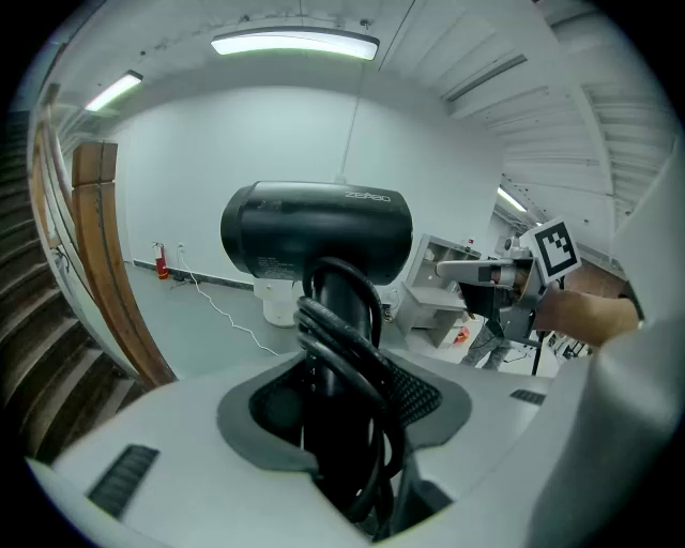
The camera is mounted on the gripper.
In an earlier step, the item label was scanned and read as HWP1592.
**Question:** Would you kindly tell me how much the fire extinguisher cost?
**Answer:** Sorry, the photo can't show that.

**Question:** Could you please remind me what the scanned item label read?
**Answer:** It read HWP1592.

**Question:** Tell me how far into the scene pixel (201, 270) sits, measured from the camera. Tell me briefly.
**Answer:** Around 1.61 meters.

**Question:** The hair dryer near (317, 231) and pixel (364, 141): distance? Tell me briefly.
**Answer:** Around 1.65 meters, point to point.

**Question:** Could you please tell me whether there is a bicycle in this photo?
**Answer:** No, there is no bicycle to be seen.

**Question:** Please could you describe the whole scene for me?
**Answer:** A black hair dryer with its cord wrapped around the handle is in front of the camera, in a room with pale walls and bright ceiling lights. Stairs and a wooden post are on the left, with a red fire extinguisher near the far wall. On the right, an arm is beside a device bearing a black-and-white square marker.

